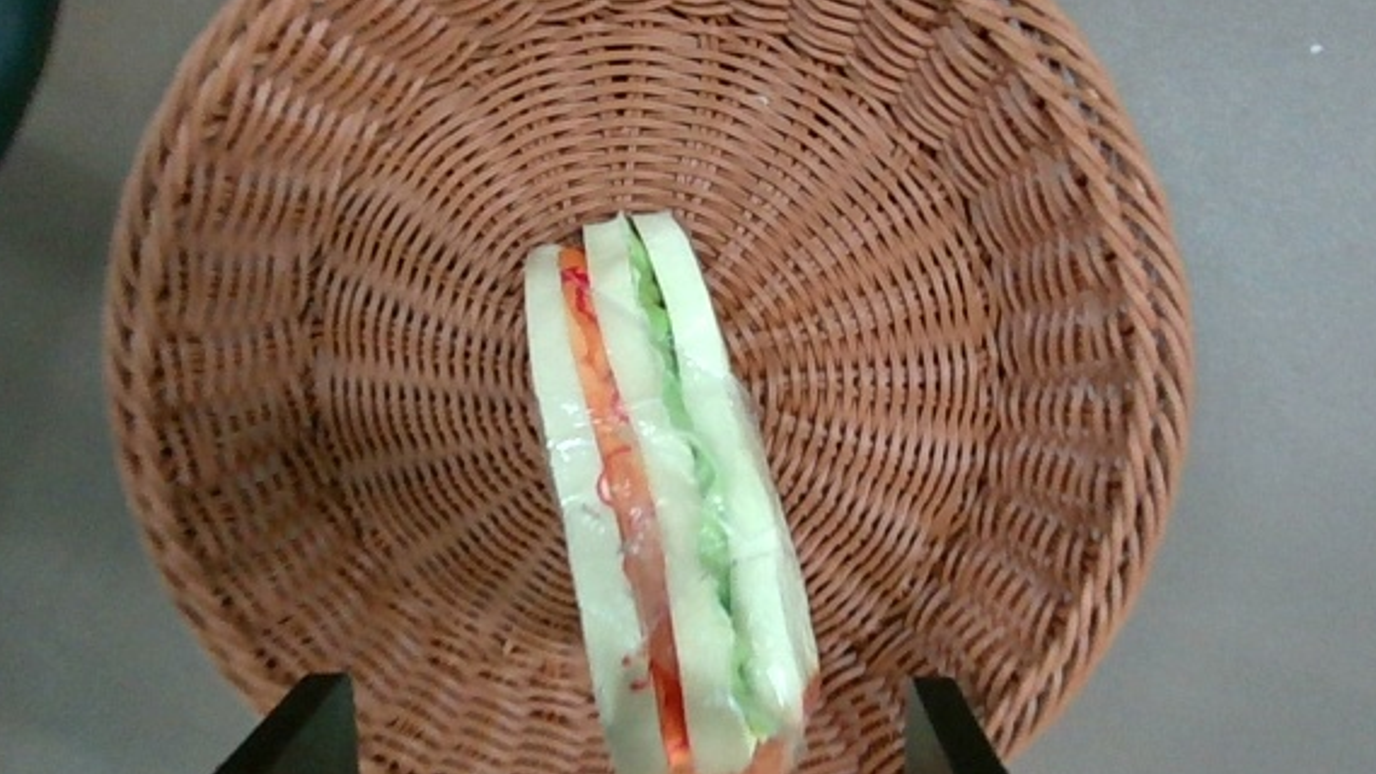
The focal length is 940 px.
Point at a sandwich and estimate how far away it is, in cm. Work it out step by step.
Position in the image: (688, 581)
Edges: (563, 527), (772, 486)
Apparent size = √((772 − 563)² + (527 − 486)²) = 213 px
True size ≈ 5.2 cm
Distance = focal length × true size / apparent size = 940 × 5.2 / 213 = 22.9 cm
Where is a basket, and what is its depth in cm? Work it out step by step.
Position in the image: (569, 25)
Edges: (227, 8), (1073, 688)
Apparent size = √((1073 − 227)² + (688 − 8)²) = 1085 px
True size ≈ 28.7 cm
Distance = focal length × true size / apparent size = 940 × 28.7 / 1085 = 24.9 cm
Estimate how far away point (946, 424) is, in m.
0.287
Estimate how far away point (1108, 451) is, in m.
0.250
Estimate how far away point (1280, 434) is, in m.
0.298
